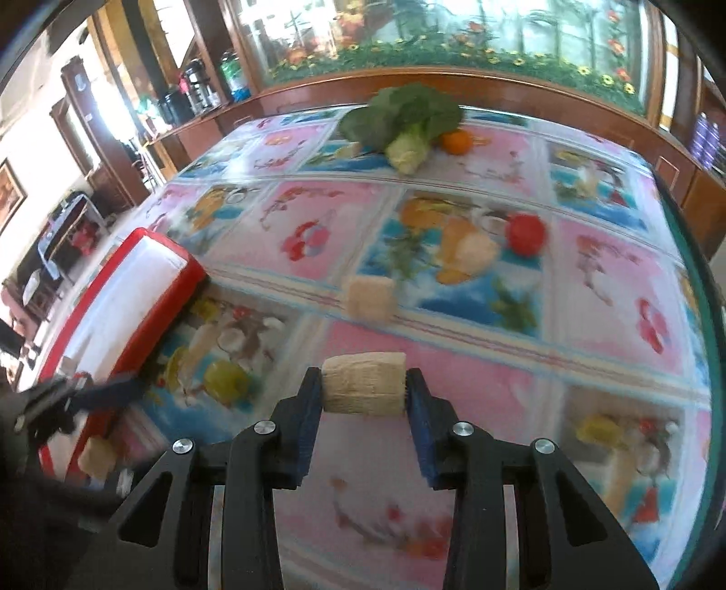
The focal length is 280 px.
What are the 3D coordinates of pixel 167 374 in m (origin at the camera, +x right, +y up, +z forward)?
(-0.146, -0.054, 0.170)

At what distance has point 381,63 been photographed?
2.610 ft

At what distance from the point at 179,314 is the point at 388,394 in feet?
0.633

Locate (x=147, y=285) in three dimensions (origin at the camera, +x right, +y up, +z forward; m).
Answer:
(-0.228, 0.019, 0.235)

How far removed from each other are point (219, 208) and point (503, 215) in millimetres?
301

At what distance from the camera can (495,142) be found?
0.853 feet

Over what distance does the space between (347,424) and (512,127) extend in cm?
36.9

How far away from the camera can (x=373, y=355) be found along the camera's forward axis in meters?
0.115

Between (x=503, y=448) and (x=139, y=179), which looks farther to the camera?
(x=139, y=179)

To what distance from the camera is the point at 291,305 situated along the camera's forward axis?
7.24 inches

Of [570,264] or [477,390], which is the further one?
[570,264]

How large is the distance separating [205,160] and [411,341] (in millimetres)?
499

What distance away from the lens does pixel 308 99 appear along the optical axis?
0.996m

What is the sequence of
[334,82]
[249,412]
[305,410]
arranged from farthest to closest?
[334,82] → [249,412] → [305,410]

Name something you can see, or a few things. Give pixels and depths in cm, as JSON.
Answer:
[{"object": "leafy green vegetable", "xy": [404, 123], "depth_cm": 22.6}, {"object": "small orange", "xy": [457, 141], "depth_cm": 24.8}, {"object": "red tomato", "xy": [525, 234], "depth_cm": 15.8}, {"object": "pale beige fruit chunk", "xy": [364, 384], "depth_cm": 10.8}]

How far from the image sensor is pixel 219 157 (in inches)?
15.94

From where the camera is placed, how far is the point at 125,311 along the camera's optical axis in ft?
0.725

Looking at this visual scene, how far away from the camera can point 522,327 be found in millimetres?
144
